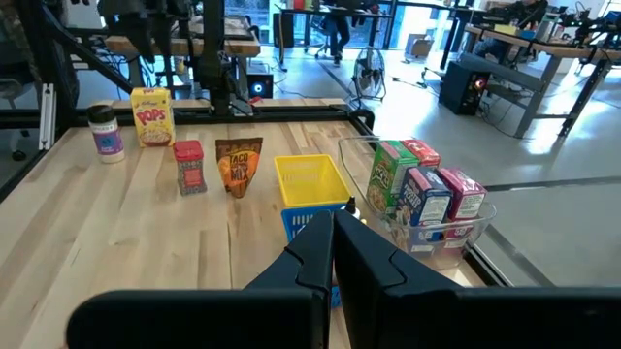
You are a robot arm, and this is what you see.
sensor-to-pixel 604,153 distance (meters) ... 2.83
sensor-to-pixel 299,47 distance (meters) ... 4.89
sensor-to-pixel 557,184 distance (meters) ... 2.35
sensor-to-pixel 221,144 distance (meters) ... 0.54
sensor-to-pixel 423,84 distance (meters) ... 3.97
